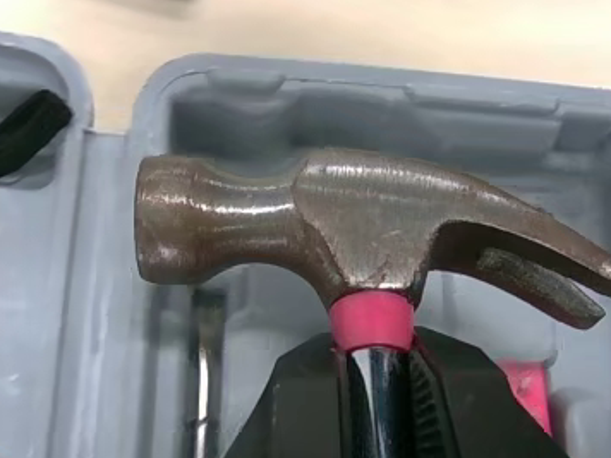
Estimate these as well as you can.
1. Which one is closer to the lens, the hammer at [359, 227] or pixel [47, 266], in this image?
The hammer at [359, 227]
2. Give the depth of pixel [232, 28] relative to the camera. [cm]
Approx. 17.0 centimeters
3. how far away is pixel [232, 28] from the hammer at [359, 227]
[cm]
Approx. 9.0 centimeters
